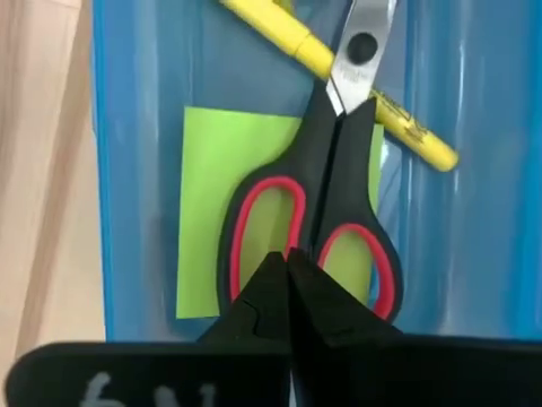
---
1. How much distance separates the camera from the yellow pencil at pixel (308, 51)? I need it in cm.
About 13.3 centimeters.
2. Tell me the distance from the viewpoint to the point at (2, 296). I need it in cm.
About 14.4 centimeters.
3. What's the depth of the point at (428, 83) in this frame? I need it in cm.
About 15.3 centimeters.
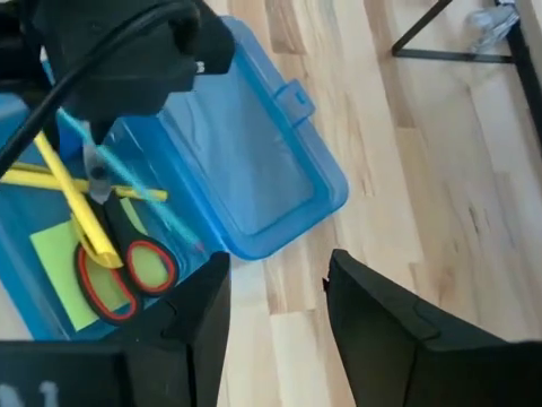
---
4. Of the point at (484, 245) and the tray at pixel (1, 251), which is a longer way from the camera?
The point at (484, 245).
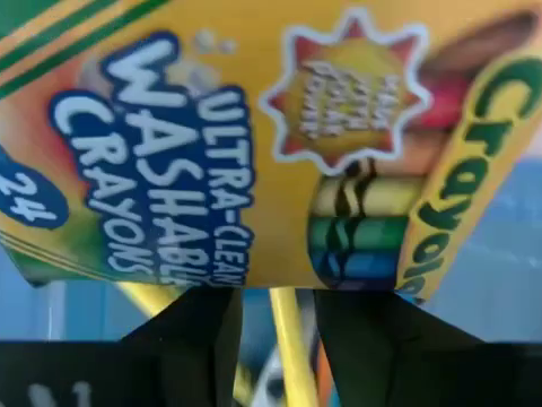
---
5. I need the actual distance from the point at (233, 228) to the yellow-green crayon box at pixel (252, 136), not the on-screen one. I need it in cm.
About 1.8 centimeters.
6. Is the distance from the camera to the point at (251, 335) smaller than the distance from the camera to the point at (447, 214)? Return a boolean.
False
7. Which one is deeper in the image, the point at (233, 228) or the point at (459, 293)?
The point at (459, 293).
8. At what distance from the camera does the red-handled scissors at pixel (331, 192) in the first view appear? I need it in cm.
About 12.7 centimeters.
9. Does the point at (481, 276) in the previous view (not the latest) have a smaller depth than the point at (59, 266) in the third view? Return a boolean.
False
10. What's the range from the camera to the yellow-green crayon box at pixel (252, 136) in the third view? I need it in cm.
About 5.2 centimeters.
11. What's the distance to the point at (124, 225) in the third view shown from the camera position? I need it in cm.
About 6.3 centimeters.
